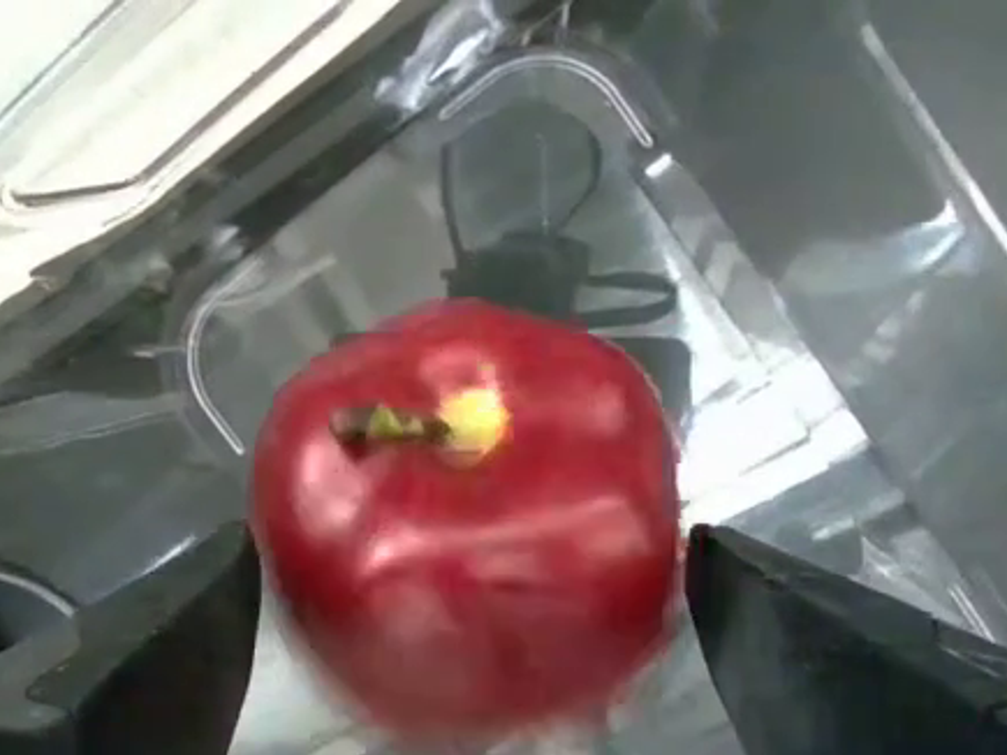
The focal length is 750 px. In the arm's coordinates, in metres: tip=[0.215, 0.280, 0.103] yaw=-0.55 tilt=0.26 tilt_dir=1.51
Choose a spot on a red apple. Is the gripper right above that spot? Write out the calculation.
Red apple: pixel (459, 533)
Where the gripper would land: (478, 555)
Error right in the picture: about -0.002 m
Error up in the picture: about 0.008 m
Picture right, in the arm's axes = (cos(yaw), sin(yaw)) = (cos(-0.55), sin(-0.55)) = (0.853, -0.523)
Picture up, in the arm's axes = (-sin(yaw), cos(yaw)) = (0.523, 0.853)
Move = error right * picture right + error up * picture up = -0.002 * (0.853, -0.523) + 0.008 * (0.523, 0.853) = (0.002, 0.008) m
Goal = tip + move = (0.215, 0.280) + (0.002, 0.008) = (0.217, 0.288) m
Distance to move = sqrt(0.002^2 + 0.008^2) = 0.008 m
Lined up (within 0.02 m)? 0.008 < 0.02, so yes
